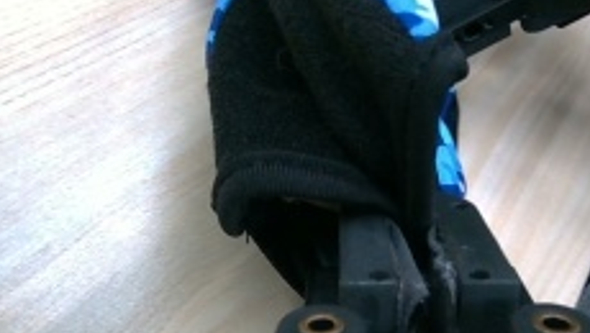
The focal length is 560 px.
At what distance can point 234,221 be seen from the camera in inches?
3.78

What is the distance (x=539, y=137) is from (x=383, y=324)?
16.3 cm

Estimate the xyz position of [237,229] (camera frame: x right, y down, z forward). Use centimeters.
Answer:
(-1.0, 1.1, 9.7)

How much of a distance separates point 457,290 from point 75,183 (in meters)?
0.090

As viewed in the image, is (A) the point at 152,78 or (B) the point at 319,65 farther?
(A) the point at 152,78

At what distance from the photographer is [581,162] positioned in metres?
0.210

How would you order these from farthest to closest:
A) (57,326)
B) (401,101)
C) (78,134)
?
(78,134)
(57,326)
(401,101)

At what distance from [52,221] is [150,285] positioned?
24mm

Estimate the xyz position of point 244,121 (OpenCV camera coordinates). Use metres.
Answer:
(-0.008, -0.008, 0.101)

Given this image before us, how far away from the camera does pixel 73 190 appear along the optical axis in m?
0.126

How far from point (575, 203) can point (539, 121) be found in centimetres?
3.8

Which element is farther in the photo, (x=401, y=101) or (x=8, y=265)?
(x=8, y=265)

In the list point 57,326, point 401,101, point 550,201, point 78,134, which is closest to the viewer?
point 401,101

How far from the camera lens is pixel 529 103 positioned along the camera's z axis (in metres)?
0.218

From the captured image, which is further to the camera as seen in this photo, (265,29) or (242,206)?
(265,29)

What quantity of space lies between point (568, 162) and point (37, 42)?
0.182 metres

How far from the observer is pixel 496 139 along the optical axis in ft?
0.644

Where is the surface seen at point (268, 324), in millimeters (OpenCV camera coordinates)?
(-6, 36, 126)

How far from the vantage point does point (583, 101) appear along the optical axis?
237 millimetres

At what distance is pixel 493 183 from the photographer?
183 millimetres

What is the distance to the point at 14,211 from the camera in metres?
0.119

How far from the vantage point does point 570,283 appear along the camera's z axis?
0.560 ft

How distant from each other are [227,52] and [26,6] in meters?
0.066
